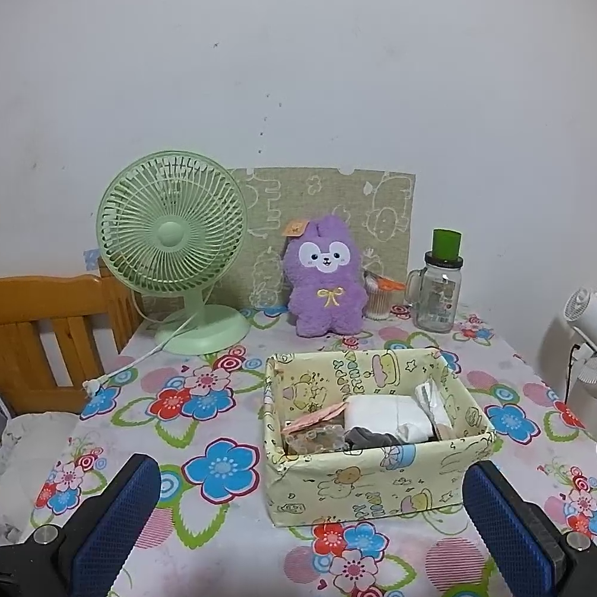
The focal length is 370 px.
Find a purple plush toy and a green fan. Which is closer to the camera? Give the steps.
Purple plush toy: at (323, 260), depth ~ 61.3 cm
Green fan: at (171, 218), depth ~ 42.9 cm
Comparison: 42.9 < 61.3
Closer: green fan
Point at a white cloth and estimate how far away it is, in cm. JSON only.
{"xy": [382, 413], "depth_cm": 36.2}
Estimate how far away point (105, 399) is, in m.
0.46
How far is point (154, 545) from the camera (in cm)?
28.0
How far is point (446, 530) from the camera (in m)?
0.30
